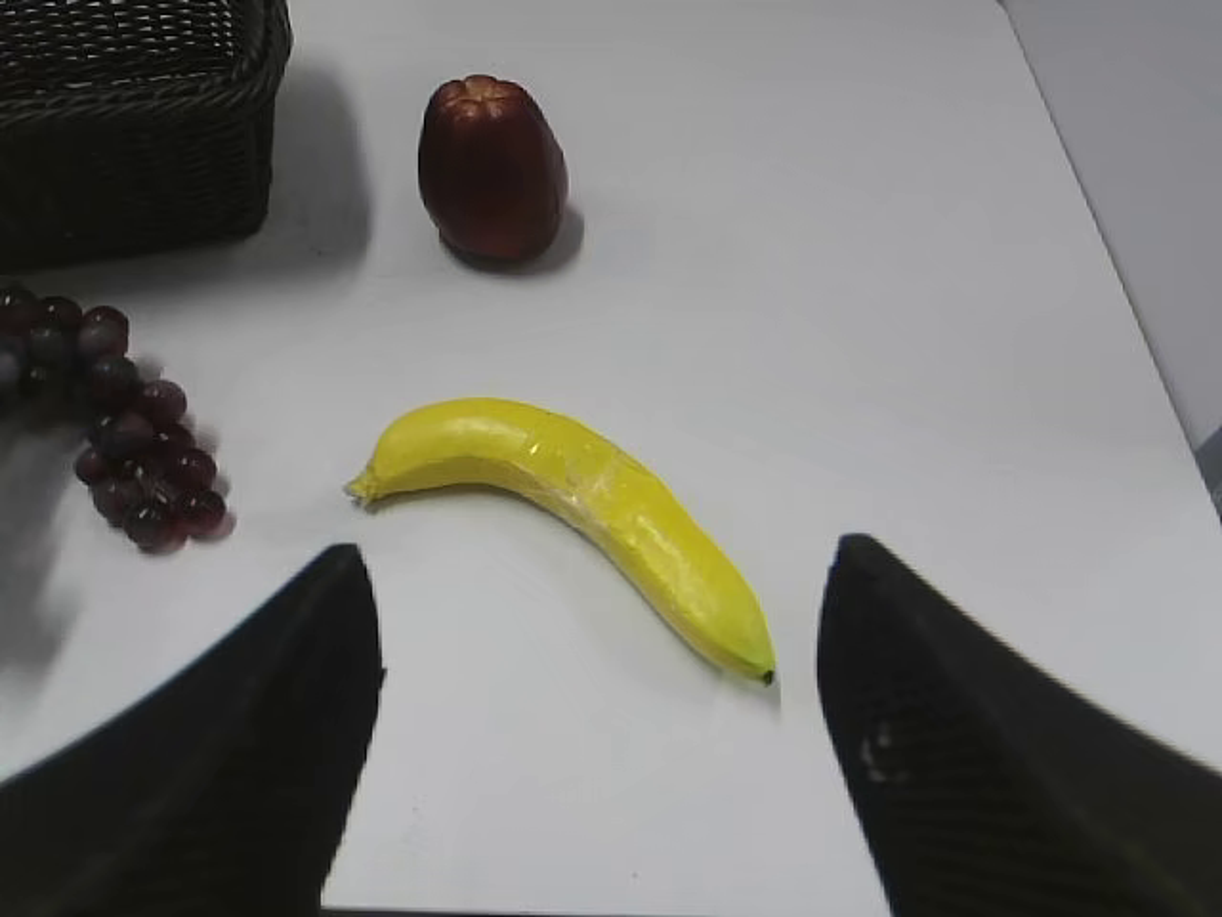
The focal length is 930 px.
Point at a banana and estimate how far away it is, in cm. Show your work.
Pixel: (575, 501)
Edge pixels: (388, 426), (754, 593)
Size in the image = √((754 - 388)² + (593 - 426)²) = 402 px
Actual size ≈ 16.5 cm
Depth = focal length × actual size / size in the image = 930 × 16.5 / 402 = 38.2 cm
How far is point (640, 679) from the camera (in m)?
0.352
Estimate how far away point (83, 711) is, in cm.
35.1
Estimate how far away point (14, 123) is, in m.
0.396
